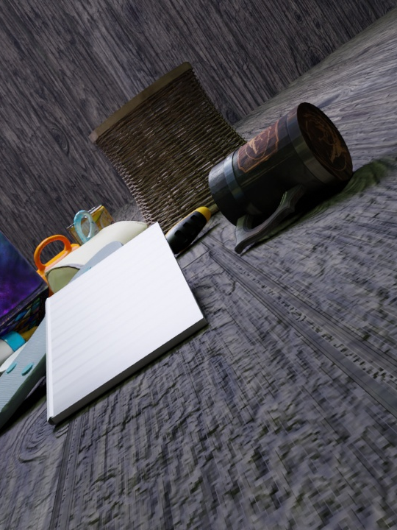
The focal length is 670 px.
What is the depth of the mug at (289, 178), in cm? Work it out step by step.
Edges: (219, 210), (340, 132)
Actual span: about 13.3 cm
Apparent span = sqrt((340 - 219)^2 + (210 - 132)^2) = 144 px
Depth = focal length * actual span / apparent span = 670 * 13.3 / 144 = 61.9 cm
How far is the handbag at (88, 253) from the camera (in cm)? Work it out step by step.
Edges: (49, 287), (143, 222)
Actual span: about 14.8 cm
Apparent span = sqrt((143 - 49)^2 + (287 - 222)^2) = 114 px
Depth = focal length * actual span / apparent span = 670 * 14.8 / 114 = 87.0 cm
